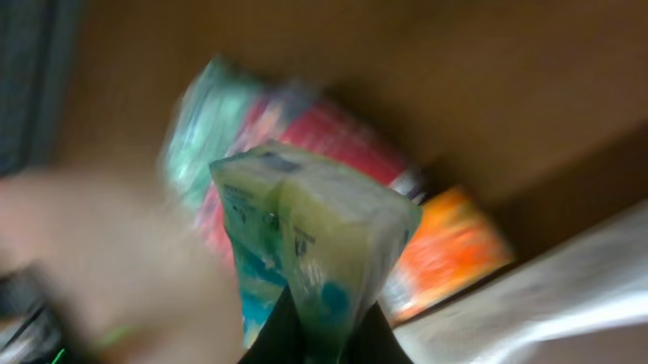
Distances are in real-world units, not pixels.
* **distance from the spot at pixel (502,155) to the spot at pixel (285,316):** 17.4 centimetres.
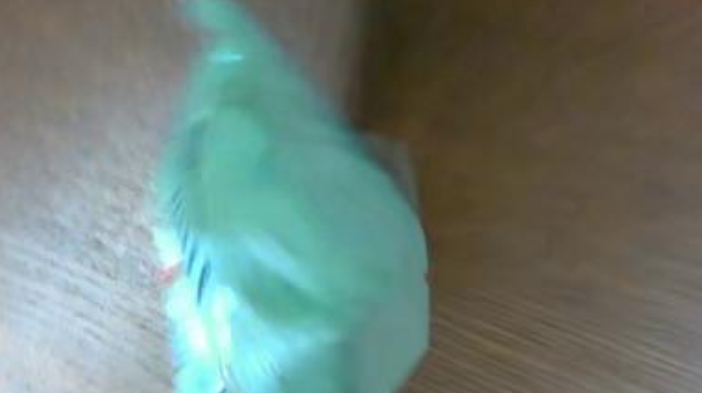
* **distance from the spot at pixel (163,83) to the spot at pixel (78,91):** 3.4 centimetres.
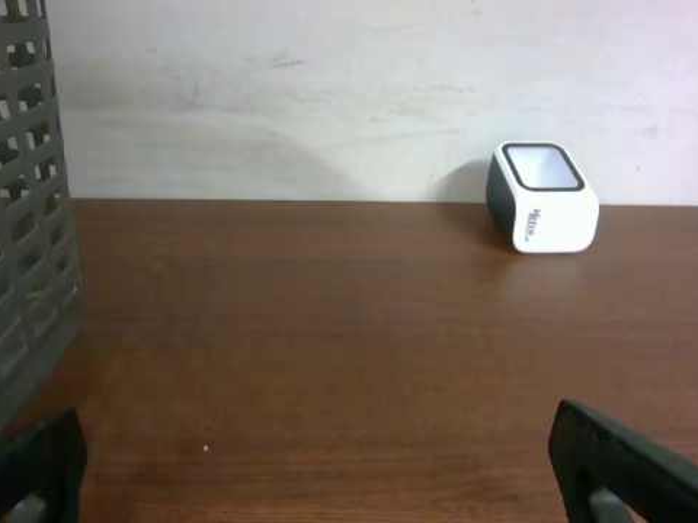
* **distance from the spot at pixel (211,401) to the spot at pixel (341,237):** 26.8 centimetres.
